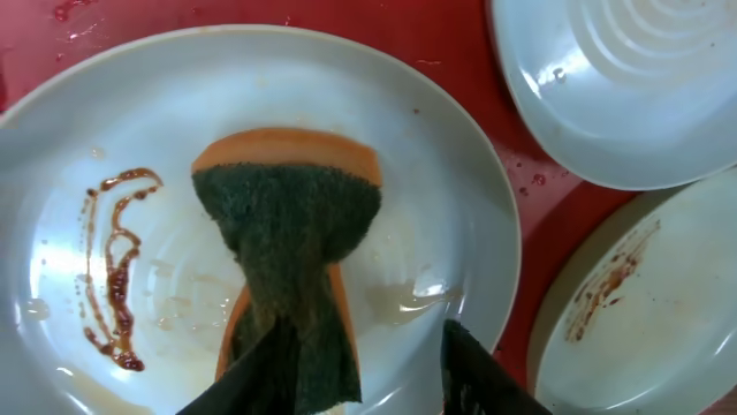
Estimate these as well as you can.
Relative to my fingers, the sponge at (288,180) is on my left.
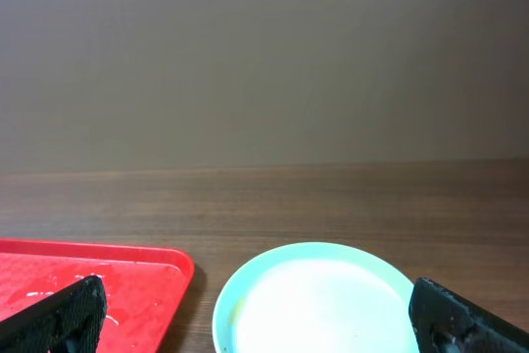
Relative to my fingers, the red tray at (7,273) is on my left.
